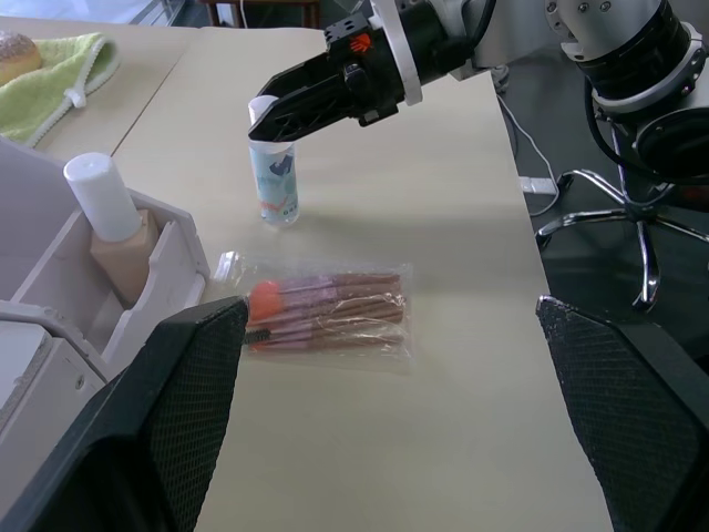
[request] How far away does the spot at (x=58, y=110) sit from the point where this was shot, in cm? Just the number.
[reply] 42.9
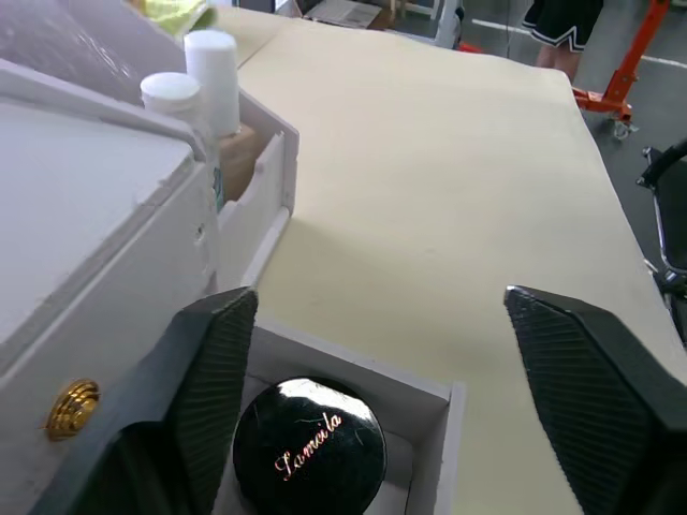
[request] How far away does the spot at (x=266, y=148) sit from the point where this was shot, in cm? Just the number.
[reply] 22.7
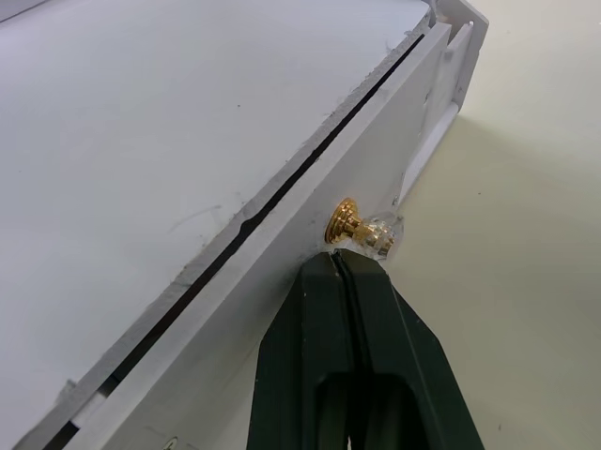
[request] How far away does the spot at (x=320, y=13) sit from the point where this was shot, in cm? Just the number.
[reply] 11.2
